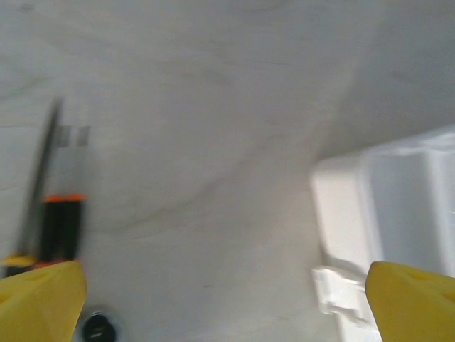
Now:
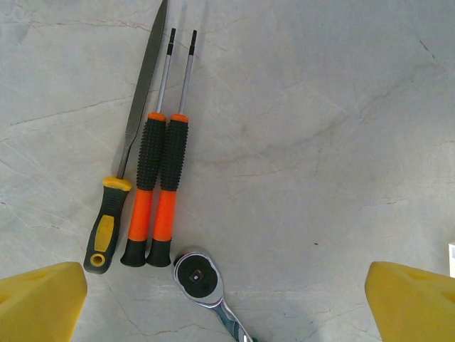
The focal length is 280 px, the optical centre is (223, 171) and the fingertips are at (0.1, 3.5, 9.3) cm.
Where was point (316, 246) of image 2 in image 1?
[209, 288]
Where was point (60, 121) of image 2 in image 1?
out of view
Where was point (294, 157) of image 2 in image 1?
[181, 217]
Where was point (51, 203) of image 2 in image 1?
out of view
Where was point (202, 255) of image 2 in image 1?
[104, 314]
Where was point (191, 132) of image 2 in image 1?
[88, 206]
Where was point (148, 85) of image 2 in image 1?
[44, 172]
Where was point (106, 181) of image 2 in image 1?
[7, 259]
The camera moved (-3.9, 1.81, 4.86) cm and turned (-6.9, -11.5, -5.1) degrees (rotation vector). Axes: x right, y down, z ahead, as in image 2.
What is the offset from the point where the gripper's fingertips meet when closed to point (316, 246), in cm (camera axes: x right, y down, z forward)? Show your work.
In image 1: (209, 288)
Lens distortion: small
With the camera's turn undone = (209, 288) rotated by (6.9, 11.5, 5.1) degrees = (256, 252)
Disparity in x = 256 - 316 = -60 px
Pixels from centre = 256 - 223 = 33 px
Depth = (focal length * move right - pixels from centre * move ahead) / disparity = (280 * (-3.9) - 33 * 4.86) / (-60) = (-1092 - 160.38) / (-60) = -1252.38 / (-60) = 20.9 cm
Right of the camera = (x - centre x) * depth / focal length = (316 - 223) * 20.9 / 280 = 6.9 cm
Down from the camera = (y - centre y) * depth / focal length = (246 - 171) * 20.9 / 280 = 5.6 cm
Offset = (right, down, depth) - fingertips = (6.9, 5.6, 20.9) - (0.1, 3.5, 9.3) = (6.8, 2.1, 11.6) cm
If I closed now, would that point be between the fingertips? no
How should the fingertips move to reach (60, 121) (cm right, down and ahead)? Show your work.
In image 1: out of view, so can't triangulate
Depth ~ 16.5 cm
Right of the camera = (x - centre x) * depth / focal length = (60 - 223) * 16.5 / 280 = -9.6 cm
Down from the camera = (y - centre y) * depth / focal length = (121 - 171) * 16.5 / 280 = -2.9 cm
Offset = (right, down, depth) - fingertips = (-9.6, -2.9, 16.5) - (0.1, 3.5, 9.3) = (-9.7, -6.4, 7.2) cm
If I closed now, would that point be between the fingertips? no
